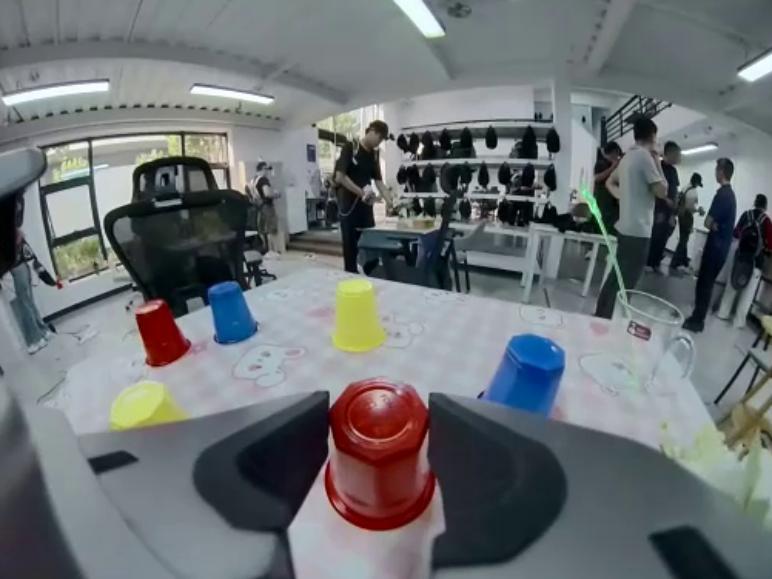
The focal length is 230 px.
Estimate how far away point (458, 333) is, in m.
0.325
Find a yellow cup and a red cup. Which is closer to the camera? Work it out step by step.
Yellow cup: pixel (361, 331), depth ~ 28.9 cm
Red cup: pixel (378, 473), depth ~ 8.1 cm
Comparison: 8.1 < 28.9
Closer: red cup
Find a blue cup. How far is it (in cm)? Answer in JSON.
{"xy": [234, 321], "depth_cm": 30.2}
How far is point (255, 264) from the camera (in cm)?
109.1
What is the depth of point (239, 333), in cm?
30.7
